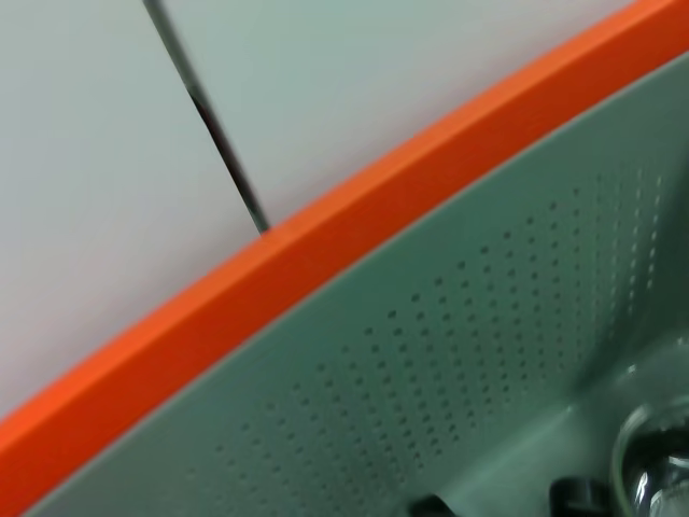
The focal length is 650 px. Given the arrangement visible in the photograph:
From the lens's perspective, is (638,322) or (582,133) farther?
(638,322)

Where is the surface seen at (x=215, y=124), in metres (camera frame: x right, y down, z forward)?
(-0.033, -0.038, 0.179)

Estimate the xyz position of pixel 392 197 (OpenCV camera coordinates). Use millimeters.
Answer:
(15, -18, 182)

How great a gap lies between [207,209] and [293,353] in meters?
0.05

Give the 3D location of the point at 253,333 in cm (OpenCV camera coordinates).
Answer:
(-2.3, 1.9, 18.0)

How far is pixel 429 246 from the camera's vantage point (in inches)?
7.87

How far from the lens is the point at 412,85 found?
0.652ft

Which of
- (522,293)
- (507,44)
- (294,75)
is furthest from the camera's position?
(522,293)

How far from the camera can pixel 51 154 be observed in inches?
6.34

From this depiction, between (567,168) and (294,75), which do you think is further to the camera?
(567,168)

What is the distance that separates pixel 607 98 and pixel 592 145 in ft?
0.05

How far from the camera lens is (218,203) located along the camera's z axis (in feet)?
0.62

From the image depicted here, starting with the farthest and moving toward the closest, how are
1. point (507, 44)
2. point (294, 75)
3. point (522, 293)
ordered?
point (522, 293), point (507, 44), point (294, 75)

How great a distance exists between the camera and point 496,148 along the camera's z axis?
19.3 centimetres

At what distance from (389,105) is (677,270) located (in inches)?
6.66

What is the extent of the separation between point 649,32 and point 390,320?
0.12 meters

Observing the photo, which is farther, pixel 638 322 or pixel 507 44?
pixel 638 322

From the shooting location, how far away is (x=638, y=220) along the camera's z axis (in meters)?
0.26

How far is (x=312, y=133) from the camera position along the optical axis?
19.1 cm

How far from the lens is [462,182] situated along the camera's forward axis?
19.3cm

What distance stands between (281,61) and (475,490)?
220mm

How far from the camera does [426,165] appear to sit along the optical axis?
7.18 inches

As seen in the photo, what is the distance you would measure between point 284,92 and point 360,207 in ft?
0.12
